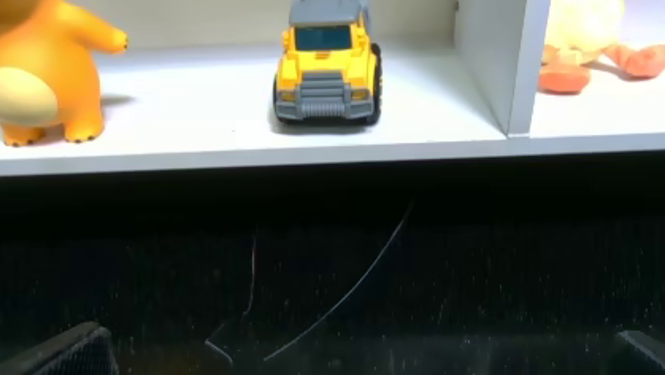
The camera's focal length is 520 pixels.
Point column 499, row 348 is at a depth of 11 inches.
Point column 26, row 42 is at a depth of 11 inches.
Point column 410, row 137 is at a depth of 12 inches.
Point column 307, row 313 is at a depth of 12 inches.
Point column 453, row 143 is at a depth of 12 inches.
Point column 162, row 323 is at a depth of 12 inches.
